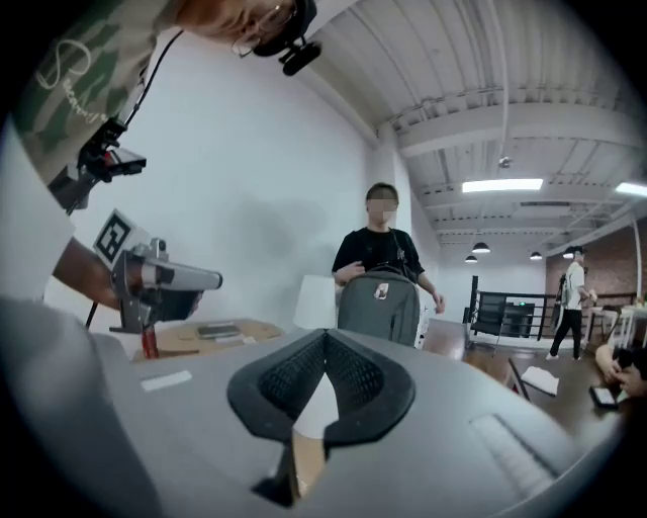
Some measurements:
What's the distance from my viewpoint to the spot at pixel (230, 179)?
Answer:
22.5 in
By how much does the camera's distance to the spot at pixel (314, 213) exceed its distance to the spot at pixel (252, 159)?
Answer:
11.7 in
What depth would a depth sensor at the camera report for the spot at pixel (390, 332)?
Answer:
19.0 in
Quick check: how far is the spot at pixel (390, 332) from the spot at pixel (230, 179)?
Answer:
35.1 in
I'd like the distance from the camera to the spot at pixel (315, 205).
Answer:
36.8 in
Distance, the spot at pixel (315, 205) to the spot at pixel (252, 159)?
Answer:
17.8 in
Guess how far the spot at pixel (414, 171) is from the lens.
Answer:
91.3 in
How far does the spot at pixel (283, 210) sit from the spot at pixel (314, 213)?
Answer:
8.7 in
